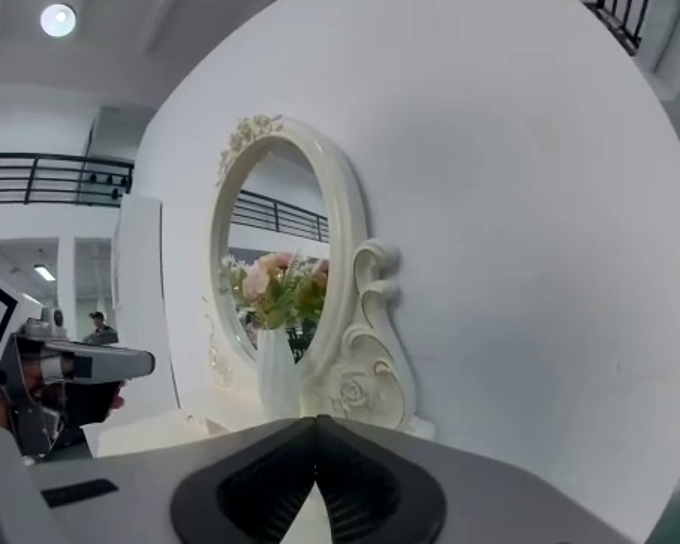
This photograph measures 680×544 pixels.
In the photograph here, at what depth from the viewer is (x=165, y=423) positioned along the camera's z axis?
50.5cm

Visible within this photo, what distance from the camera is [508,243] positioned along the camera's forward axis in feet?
0.91

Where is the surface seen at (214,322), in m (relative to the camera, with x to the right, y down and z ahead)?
(-0.381, 0.149, 0.615)

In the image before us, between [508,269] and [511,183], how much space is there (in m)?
0.12

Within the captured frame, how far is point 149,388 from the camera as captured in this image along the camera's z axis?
923 millimetres

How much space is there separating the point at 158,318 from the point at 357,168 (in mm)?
1351

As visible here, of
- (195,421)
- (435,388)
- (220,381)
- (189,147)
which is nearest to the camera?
(435,388)

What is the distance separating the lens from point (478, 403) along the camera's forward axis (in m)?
0.27

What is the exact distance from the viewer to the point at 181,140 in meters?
1.05

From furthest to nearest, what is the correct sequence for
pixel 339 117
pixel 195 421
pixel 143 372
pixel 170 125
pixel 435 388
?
pixel 170 125
pixel 195 421
pixel 339 117
pixel 435 388
pixel 143 372

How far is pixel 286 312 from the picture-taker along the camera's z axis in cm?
37.0

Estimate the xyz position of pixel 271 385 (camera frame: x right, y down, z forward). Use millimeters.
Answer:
(-111, 186, 330)

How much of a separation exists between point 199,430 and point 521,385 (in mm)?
761

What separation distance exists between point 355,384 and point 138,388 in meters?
1.36

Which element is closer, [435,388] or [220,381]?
[435,388]

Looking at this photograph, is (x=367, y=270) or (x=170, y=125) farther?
(x=170, y=125)

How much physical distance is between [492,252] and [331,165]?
289mm

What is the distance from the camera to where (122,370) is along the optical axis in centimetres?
14.0

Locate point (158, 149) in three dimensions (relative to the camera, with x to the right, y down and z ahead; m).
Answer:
(-1.462, -1.082, 1.459)

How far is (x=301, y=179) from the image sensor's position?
48.8cm

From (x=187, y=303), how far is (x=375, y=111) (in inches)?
38.80

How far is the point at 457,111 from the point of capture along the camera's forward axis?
313mm
